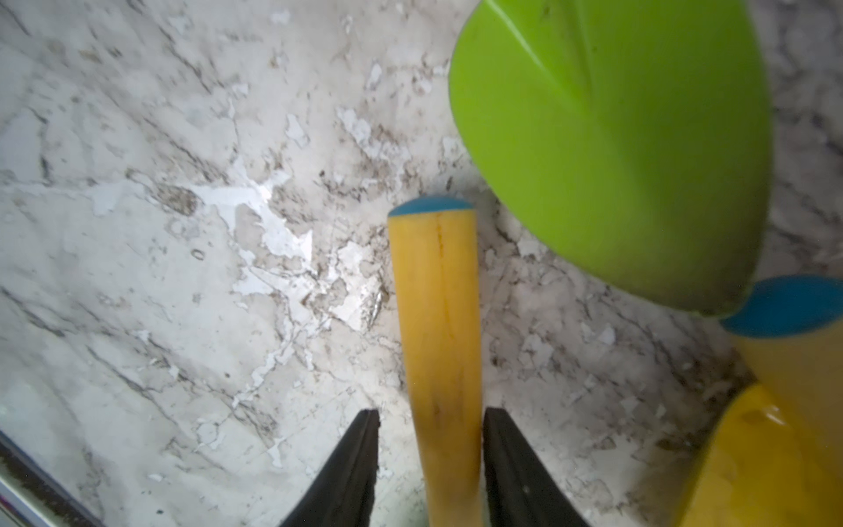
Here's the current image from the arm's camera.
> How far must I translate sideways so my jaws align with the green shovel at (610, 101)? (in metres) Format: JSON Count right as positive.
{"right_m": 0.052}
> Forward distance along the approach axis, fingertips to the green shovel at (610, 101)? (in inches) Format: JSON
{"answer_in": 1.2}
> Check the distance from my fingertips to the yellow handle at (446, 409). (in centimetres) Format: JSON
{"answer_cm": 2.1}
